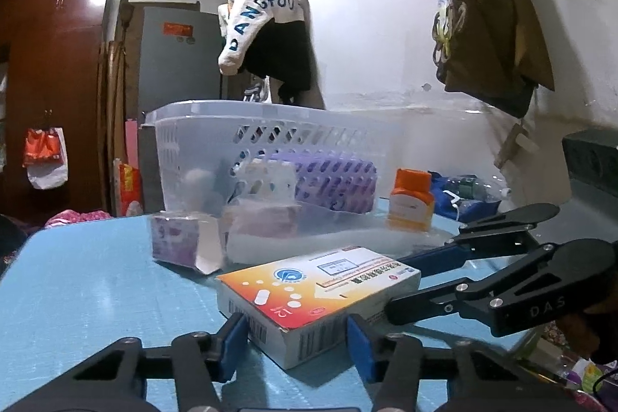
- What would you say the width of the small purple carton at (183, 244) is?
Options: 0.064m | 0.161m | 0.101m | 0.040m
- 0.040m
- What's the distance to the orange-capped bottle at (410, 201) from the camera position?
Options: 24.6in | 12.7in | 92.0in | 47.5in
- 12.7in
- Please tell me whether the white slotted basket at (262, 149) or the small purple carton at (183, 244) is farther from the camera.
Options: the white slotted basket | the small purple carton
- the white slotted basket
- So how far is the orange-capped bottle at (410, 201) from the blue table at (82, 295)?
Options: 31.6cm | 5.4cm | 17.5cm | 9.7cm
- 31.6cm
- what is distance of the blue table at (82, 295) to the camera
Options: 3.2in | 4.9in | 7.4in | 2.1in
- 7.4in
